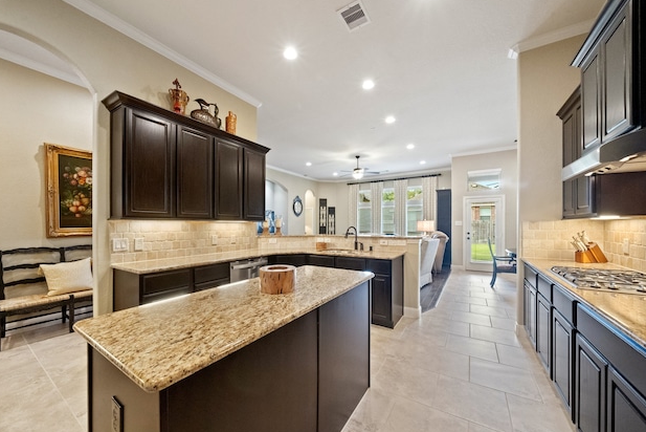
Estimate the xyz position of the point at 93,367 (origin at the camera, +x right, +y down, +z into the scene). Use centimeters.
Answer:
(-88, 58, 98)

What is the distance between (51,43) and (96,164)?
971 millimetres

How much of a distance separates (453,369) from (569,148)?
2300 millimetres

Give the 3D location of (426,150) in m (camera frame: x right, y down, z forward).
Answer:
(2.63, -1.66, 6.66)

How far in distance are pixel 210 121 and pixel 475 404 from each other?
12.0 feet

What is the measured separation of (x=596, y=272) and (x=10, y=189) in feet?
19.0

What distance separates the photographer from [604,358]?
3.97ft

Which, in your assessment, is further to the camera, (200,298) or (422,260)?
(422,260)

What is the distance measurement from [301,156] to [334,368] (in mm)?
6336

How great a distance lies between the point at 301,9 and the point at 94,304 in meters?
3.24

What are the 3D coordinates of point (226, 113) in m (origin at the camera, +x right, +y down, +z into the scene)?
(-1.32, -1.39, 3.55)

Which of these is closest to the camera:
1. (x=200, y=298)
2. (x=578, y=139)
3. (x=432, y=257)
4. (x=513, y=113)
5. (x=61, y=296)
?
(x=200, y=298)

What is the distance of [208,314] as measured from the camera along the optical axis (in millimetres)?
1090

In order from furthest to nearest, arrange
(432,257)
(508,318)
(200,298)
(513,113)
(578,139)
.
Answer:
(432,257), (513,113), (508,318), (578,139), (200,298)

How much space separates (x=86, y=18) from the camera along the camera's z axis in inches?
89.9

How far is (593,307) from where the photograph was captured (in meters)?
1.28

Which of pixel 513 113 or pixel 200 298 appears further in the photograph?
pixel 513 113

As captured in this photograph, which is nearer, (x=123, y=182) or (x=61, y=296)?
(x=123, y=182)

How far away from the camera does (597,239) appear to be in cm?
262

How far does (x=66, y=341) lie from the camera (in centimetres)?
280

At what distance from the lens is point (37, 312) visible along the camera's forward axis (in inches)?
127

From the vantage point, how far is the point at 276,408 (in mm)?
1088

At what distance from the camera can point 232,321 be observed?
1.01 meters
